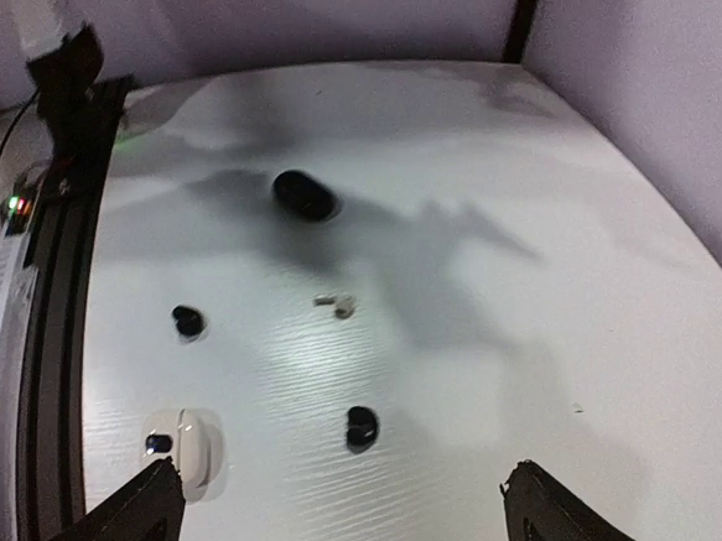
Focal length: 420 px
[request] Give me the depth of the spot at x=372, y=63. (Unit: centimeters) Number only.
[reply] 73.2
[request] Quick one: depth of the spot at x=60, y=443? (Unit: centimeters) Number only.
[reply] 24.2
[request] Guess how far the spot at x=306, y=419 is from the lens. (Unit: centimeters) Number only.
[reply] 28.4
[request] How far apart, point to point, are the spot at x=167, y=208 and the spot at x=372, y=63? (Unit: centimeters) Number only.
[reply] 50.2
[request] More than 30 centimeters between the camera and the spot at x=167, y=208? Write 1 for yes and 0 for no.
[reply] 1
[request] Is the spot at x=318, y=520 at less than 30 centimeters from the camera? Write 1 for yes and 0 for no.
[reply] 1
